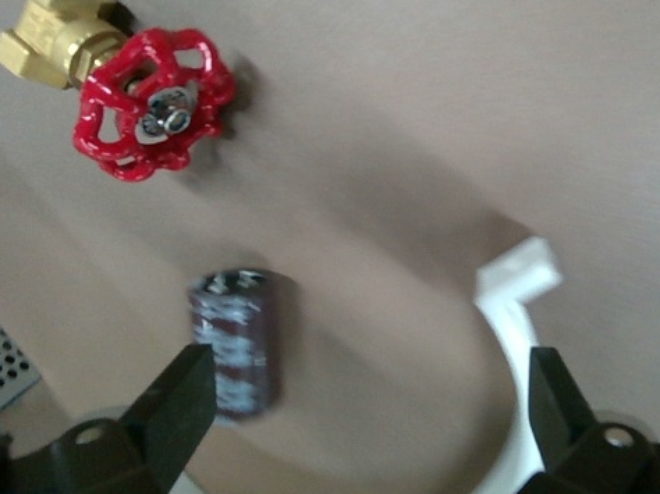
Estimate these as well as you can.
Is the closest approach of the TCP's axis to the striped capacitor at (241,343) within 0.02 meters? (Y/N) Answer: N
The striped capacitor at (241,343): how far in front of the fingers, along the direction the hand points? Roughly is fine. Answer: 1 centimeter
